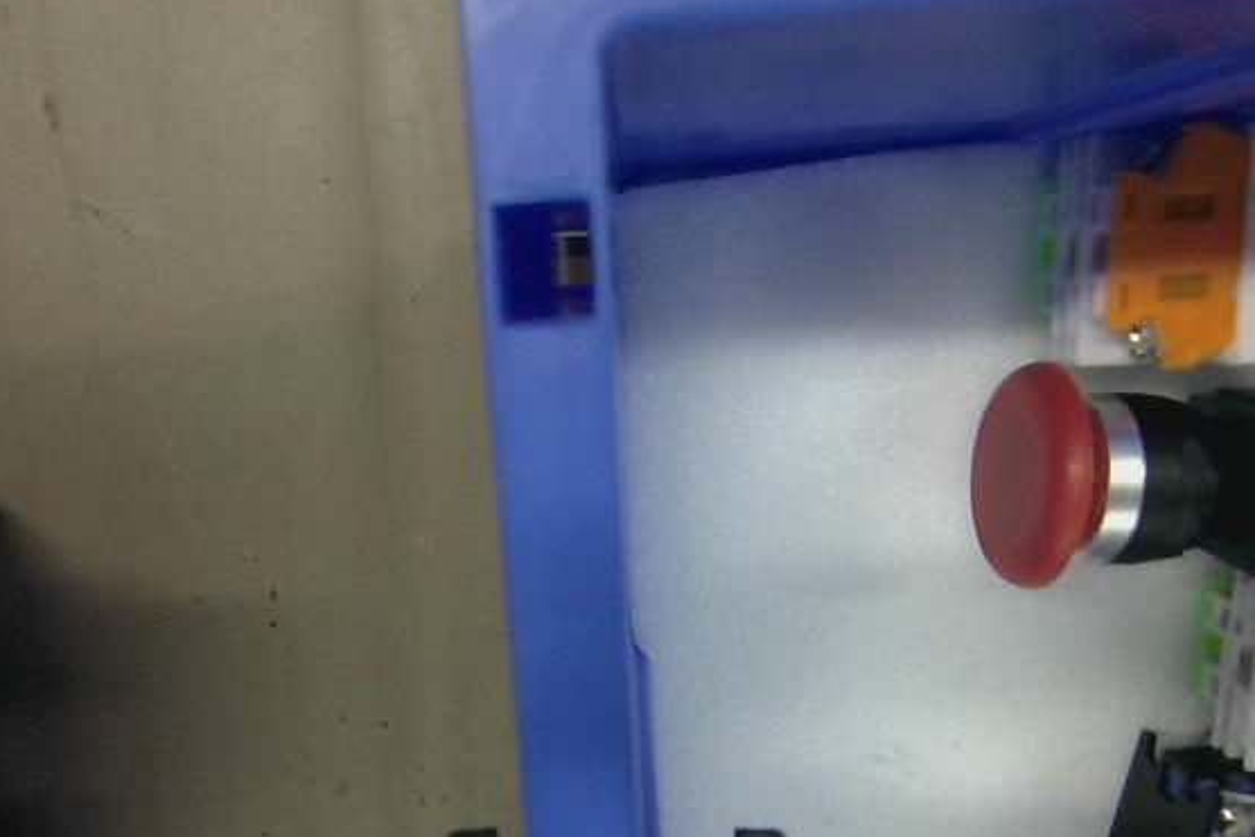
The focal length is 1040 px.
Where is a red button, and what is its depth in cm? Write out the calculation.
Location: (1041, 472)
Opposite edges: (1039, 362), (1039, 587)
Apparent size = 587 − 362 = 225 px
Actual size ≈ 4.6 cm
Distance from the camera = focal length × actual size ÷ apparent size = 1040 × 4.6 ÷ 225 = 21.3 cm
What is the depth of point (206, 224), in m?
0.231
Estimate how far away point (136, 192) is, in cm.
23.0
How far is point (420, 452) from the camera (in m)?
0.241
